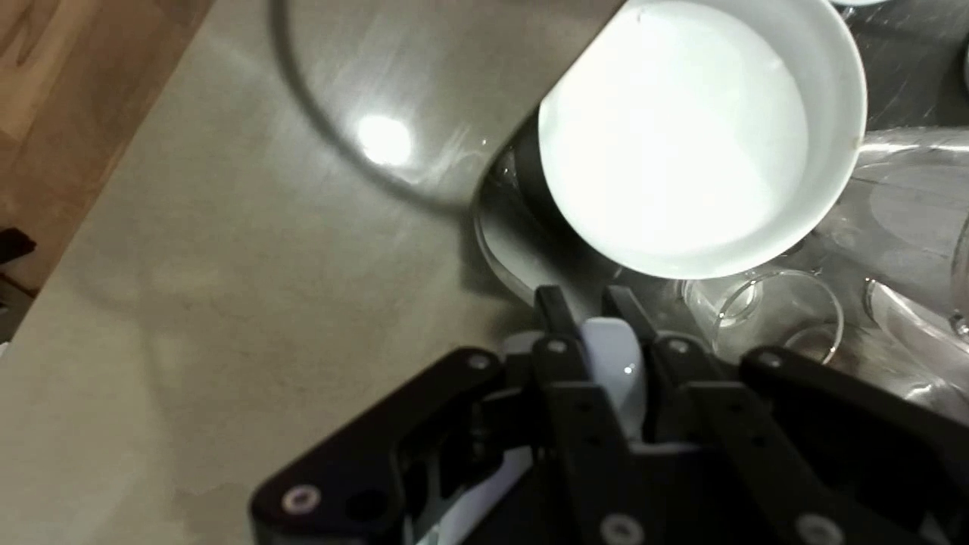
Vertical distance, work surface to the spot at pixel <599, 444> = 11.1 cm
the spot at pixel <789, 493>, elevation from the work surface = 12.1 cm
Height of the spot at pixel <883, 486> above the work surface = 9.9 cm
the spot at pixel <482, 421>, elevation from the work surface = 8.3 cm
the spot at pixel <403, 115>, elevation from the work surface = 0.0 cm
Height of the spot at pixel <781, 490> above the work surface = 12.0 cm
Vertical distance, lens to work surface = 18.1 cm
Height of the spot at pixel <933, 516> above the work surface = 10.9 cm
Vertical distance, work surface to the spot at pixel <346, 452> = 10.6 cm
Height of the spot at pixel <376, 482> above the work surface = 11.2 cm
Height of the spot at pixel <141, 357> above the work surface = 0.0 cm
